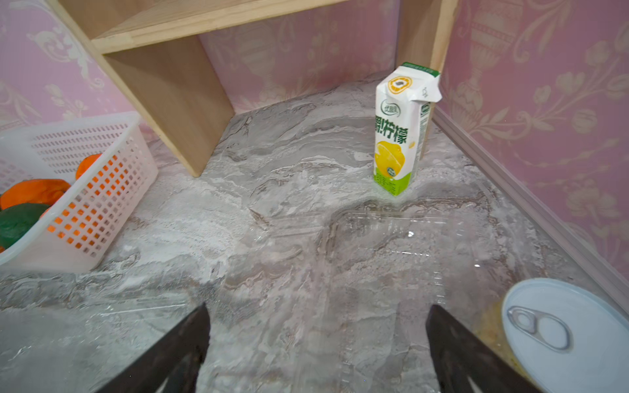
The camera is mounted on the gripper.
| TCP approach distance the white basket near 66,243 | 0.16 metres. |
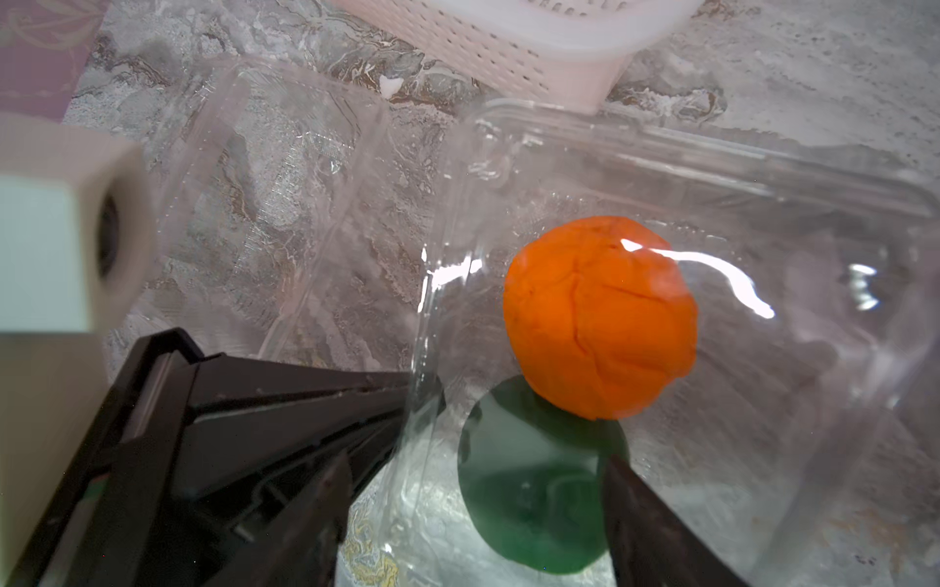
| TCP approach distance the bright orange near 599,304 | 0.03 metres. |
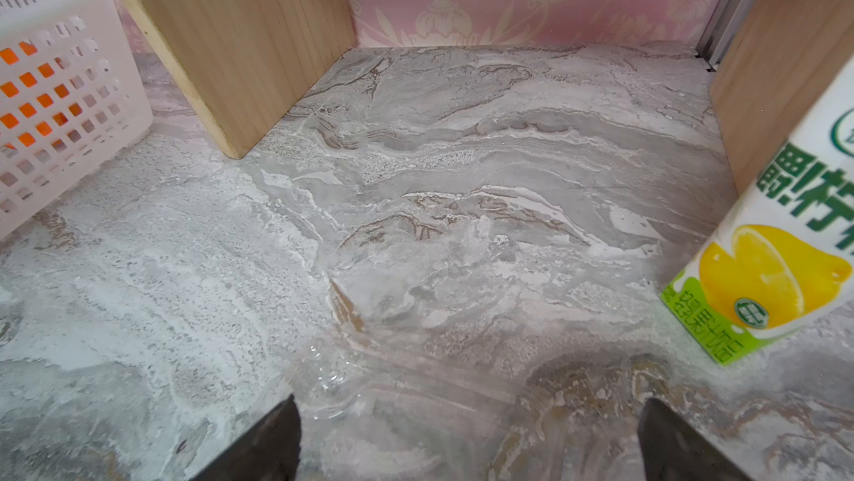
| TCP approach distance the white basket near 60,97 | 0.17 metres. |
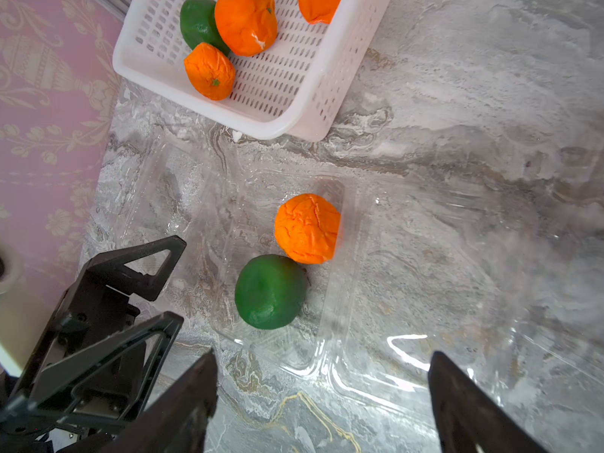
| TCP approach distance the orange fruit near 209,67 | 0.33 metres. |
